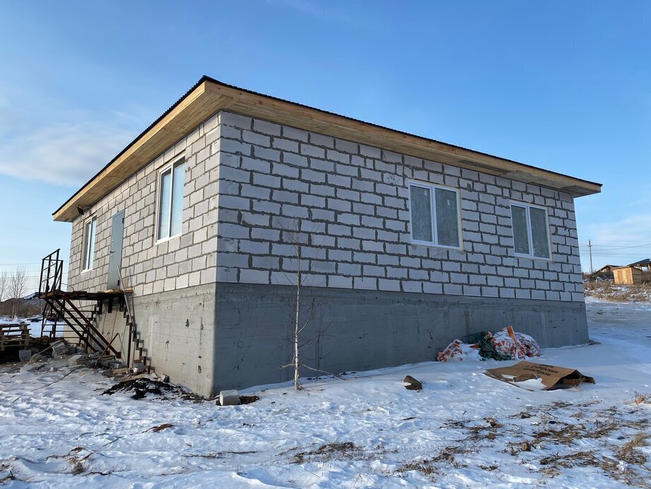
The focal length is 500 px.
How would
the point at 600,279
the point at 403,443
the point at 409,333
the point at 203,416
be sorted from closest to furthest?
the point at 403,443 < the point at 203,416 < the point at 409,333 < the point at 600,279

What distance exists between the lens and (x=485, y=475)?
3828 mm

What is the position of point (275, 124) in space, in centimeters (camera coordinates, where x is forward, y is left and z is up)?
(876, 88, 211)

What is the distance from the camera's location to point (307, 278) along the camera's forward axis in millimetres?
8551

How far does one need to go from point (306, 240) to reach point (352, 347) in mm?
2097

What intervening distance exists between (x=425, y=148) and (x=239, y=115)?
3.94 meters

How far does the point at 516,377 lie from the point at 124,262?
8.46 metres

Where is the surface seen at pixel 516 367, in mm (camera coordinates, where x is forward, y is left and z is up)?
(8396, -3204, -2056)

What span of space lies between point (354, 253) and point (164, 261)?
3.62 metres

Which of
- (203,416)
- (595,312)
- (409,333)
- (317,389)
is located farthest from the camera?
(595,312)

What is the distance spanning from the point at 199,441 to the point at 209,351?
242 cm

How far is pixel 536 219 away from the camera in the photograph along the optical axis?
1262 cm

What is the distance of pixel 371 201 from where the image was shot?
967 centimetres

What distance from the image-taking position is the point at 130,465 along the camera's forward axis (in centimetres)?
448

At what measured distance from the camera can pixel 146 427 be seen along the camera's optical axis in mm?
5869

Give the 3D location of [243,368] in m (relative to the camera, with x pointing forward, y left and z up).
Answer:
(7.73, 1.28, -1.93)

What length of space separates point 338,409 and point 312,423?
0.71 m

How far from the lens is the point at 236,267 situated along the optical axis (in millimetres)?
7855

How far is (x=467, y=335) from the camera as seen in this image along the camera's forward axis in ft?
34.5

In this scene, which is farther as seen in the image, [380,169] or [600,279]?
[600,279]

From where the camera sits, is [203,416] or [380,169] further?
[380,169]

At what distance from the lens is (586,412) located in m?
6.05

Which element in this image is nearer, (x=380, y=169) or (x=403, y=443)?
(x=403, y=443)
